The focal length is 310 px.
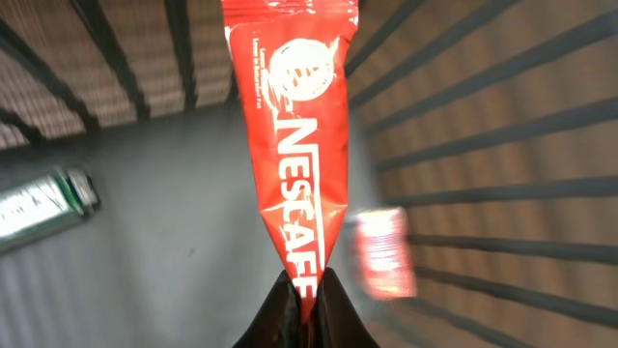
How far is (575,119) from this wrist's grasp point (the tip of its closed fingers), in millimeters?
142

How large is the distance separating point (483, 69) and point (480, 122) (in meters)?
0.03

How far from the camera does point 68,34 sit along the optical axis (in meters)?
0.14

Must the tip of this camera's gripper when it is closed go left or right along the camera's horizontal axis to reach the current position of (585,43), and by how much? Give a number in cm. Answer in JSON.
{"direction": "right", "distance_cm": 11.2}

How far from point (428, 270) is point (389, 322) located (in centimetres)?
5.5

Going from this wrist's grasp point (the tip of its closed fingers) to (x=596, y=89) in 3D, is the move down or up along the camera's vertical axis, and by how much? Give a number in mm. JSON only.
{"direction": "up", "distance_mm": 69}

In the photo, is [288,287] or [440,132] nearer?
[288,287]

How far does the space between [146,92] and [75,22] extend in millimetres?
77

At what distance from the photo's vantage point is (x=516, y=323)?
0.19 metres

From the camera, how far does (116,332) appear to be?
0.23 m

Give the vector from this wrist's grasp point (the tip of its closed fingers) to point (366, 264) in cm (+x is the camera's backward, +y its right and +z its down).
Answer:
(-18.3, 5.0, 4.6)

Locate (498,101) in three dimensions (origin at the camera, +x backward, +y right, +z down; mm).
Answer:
(-171, 103, -40)

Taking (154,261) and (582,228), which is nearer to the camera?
(582,228)

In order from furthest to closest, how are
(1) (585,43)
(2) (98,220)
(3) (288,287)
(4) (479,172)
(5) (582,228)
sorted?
(2) (98,220) > (4) (479,172) > (5) (582,228) > (1) (585,43) > (3) (288,287)

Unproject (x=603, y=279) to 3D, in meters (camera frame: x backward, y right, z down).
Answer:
(-0.149, 0.141, 0.050)

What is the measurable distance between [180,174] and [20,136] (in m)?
0.10

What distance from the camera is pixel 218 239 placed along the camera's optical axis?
25.0 cm

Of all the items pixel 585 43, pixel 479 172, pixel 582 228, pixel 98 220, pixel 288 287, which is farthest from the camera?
pixel 98 220

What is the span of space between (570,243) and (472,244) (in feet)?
0.21

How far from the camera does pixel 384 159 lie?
28.2 cm

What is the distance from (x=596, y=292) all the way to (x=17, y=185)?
1.158 ft

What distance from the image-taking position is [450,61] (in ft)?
0.62

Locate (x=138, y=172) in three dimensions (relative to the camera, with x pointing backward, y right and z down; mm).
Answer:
(-238, -131, -2)

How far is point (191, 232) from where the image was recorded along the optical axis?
0.804 feet

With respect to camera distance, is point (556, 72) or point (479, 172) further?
point (479, 172)

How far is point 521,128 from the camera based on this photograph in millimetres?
164

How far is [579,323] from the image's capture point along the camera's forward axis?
0.535 ft
